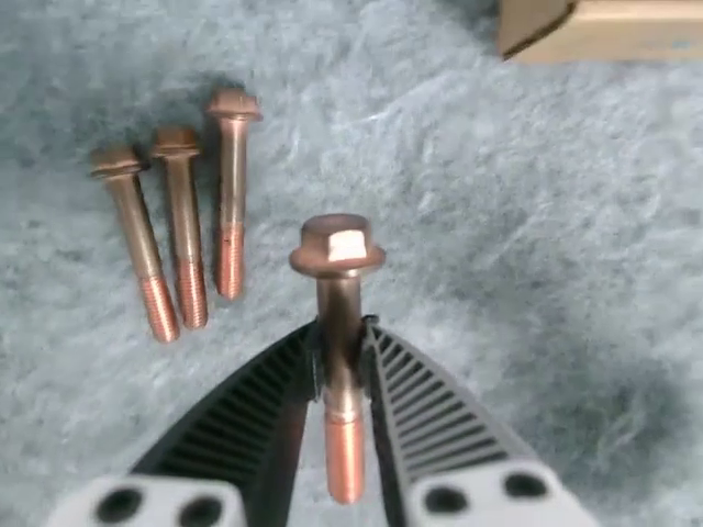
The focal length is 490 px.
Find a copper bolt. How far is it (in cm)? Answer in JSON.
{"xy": [115, 165], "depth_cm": 16.8}
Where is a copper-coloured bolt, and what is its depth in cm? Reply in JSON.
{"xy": [337, 251], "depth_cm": 11.7}
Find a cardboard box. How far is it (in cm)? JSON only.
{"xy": [540, 30], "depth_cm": 13.9}
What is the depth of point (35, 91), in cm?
17.5
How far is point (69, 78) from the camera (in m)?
0.17
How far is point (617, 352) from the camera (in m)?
0.20
